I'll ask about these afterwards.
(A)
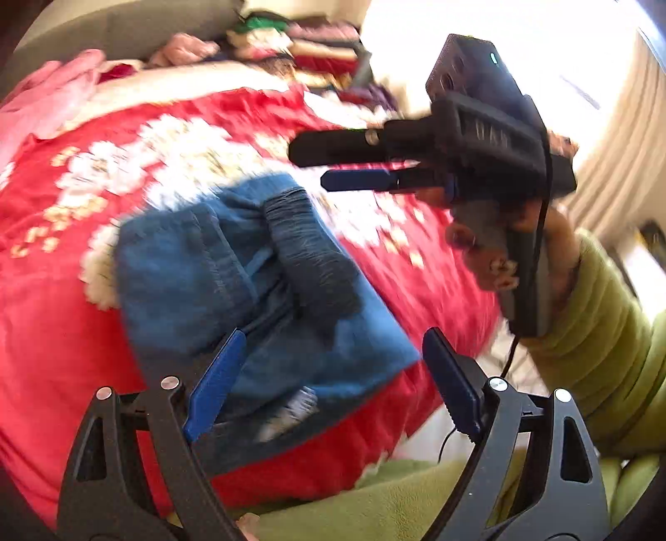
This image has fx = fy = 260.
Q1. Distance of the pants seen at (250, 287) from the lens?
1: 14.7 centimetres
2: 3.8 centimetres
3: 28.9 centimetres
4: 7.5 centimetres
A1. 1

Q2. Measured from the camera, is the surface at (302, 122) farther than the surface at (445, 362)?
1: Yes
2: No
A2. 1

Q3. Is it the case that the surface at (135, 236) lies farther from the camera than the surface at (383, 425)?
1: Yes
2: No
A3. 2

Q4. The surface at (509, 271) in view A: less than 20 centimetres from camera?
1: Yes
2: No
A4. 1

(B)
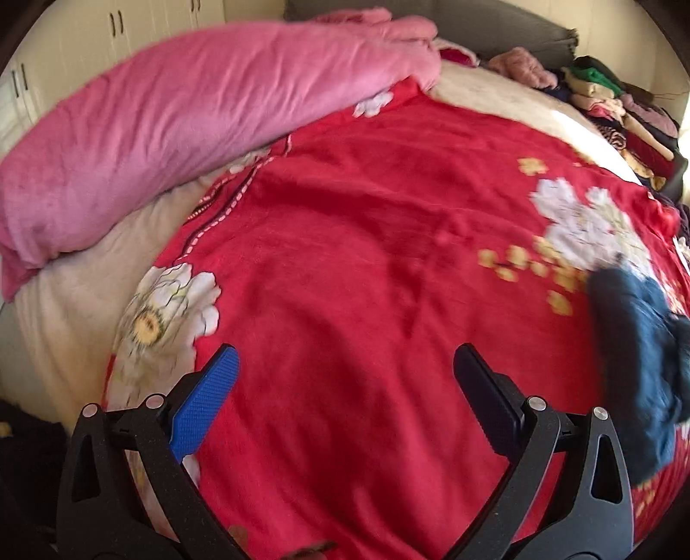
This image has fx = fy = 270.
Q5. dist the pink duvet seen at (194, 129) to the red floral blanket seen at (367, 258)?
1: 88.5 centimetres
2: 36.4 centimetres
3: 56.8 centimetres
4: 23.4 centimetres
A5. 4

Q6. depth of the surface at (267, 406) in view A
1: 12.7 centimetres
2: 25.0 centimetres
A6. 1

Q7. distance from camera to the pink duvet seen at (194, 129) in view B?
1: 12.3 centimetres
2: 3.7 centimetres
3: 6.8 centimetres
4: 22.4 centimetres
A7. 4

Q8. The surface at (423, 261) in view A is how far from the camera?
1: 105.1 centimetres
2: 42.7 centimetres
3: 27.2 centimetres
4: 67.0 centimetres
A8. 3

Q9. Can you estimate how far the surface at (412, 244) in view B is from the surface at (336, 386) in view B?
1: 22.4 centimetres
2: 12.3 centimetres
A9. 2

